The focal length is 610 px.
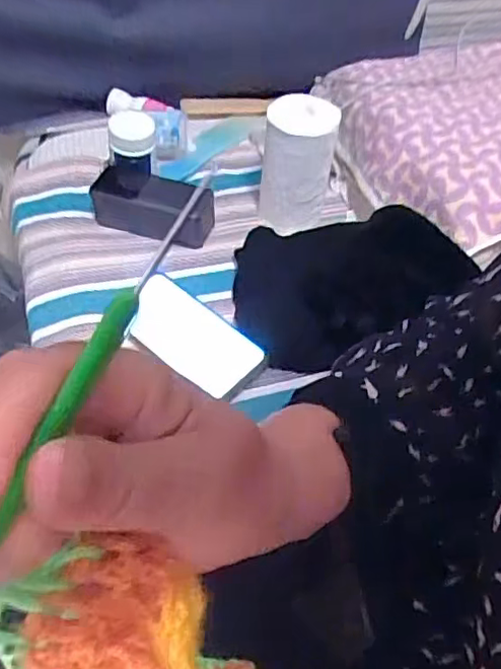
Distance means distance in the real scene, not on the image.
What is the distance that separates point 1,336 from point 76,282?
0.23 meters

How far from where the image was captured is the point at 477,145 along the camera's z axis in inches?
27.01

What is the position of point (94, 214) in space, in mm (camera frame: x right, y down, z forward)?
(-183, -143, 741)

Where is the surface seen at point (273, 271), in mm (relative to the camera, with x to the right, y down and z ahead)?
(24, -65, 629)

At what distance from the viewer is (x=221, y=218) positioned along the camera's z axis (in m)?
0.75

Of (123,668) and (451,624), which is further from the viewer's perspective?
(451,624)

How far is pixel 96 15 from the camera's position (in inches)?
33.58

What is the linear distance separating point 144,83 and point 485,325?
0.82 metres

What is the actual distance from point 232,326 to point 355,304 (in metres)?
0.12

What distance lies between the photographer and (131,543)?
0.16 meters

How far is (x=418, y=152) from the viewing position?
0.68m

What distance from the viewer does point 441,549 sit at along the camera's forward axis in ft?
1.19

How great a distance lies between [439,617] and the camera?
0.33 m

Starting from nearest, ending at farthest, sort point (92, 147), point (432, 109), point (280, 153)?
1. point (280, 153)
2. point (432, 109)
3. point (92, 147)

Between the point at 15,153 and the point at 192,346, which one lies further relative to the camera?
the point at 15,153

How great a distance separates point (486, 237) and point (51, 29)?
64.9cm

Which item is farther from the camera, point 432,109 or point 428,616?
point 432,109

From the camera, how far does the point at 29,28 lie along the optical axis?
85.5 cm

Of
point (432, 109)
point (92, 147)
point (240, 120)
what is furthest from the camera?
point (240, 120)

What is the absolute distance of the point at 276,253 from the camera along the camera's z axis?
2.151 feet

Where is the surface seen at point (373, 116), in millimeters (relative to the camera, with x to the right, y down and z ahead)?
(151, -267, 742)

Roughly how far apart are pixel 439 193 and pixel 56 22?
0.57 m

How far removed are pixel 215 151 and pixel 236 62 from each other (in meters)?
0.27
